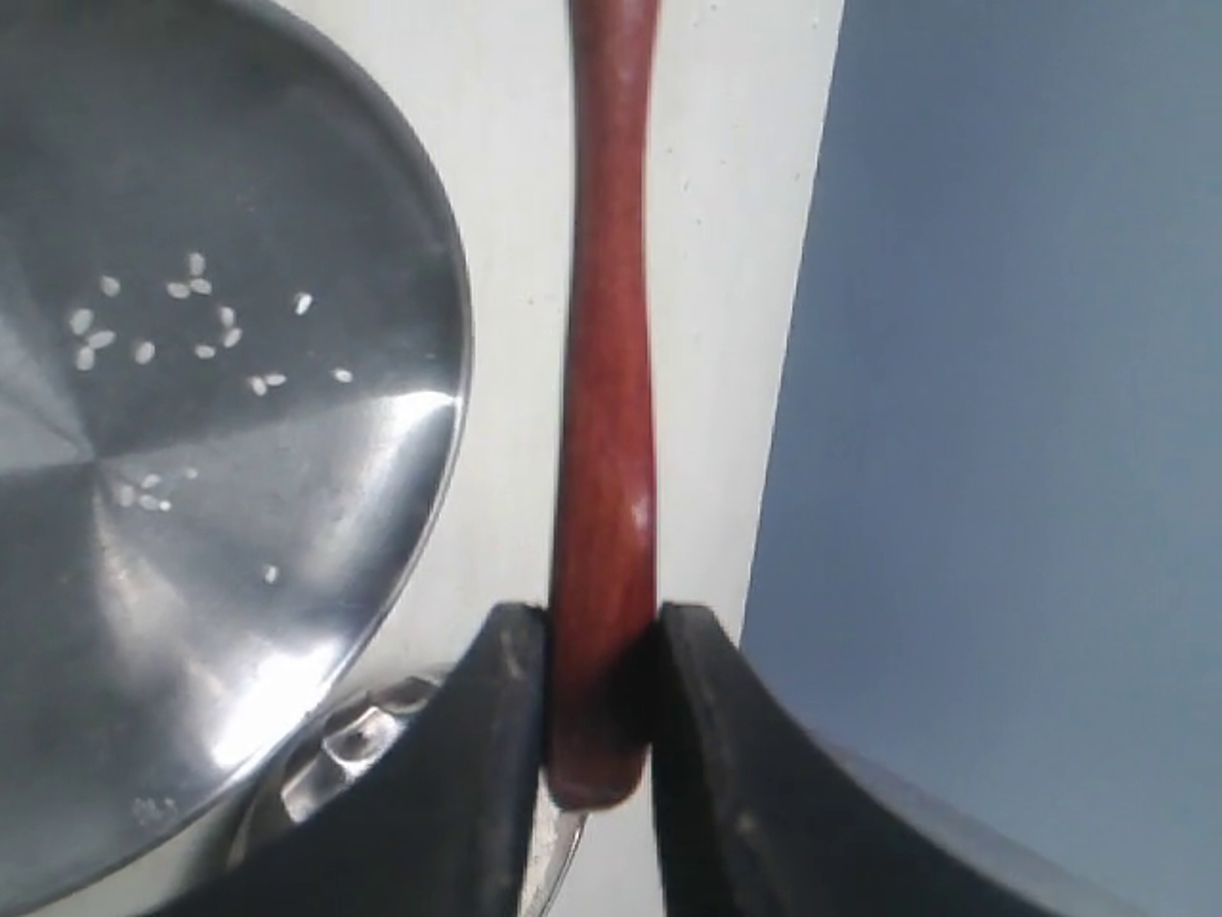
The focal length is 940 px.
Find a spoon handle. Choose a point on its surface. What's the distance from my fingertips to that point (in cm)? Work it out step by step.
Where the fingertips would meet: pixel (604, 668), depth ≈ 12.0 cm
Spoon handle: pixel (608, 383), depth ≈ 10.7 cm
Ahead = object depth - fingertip depth = 10.7 - 12.0 = -1.3 cm
Right of the fingertips ≈ 0.1 cm
Down from the fingertips ≈ -3.6 cm
Distance = √(ahead² + right² + down²) = √((-1.3)² + 0.1² + (-3.6)²) = 3.8 cm
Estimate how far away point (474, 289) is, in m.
0.294
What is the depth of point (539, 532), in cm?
38.3
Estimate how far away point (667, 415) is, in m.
0.454
